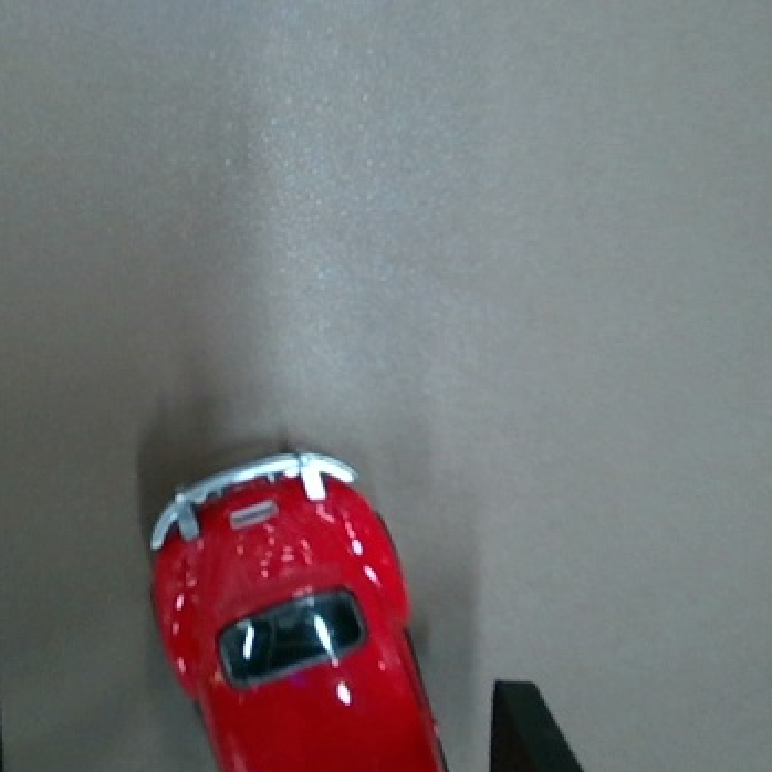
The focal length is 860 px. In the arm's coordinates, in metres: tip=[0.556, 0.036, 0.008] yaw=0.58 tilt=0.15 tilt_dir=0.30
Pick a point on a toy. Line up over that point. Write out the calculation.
Toy: at (317, 724)
Going straight down, the gripper lands at: (254, 704)
Gap right in the image ≈ 0.009 m
Gap up in the image ≈ 0.008 m (as if seen from straight overhead; perspective puts the point's pixel below the landing spot)
Image right, in the arm's axes = (cos(yaw), sin(yaw)) = (cos(0.58), sin(0.58)) = (0.836, 0.548)
Image up, in the arm's axes = (-sin(yaw), cos(yaw)) = (-0.548, 0.836)
Move = gap right × image right + gap up × image up = 0.009 × (0.836, 0.548) + 0.008 × (-0.548, 0.836) = (0.003, 0.012) m
New position = tip + move = (0.556, 0.036) + (0.003, 0.012) = (0.559, 0.048) m
Length of the move = √(0.003² + 0.012²) = 0.012 m
Already lined up (within 0.02 m)? 0.012 < 0.02, so yes
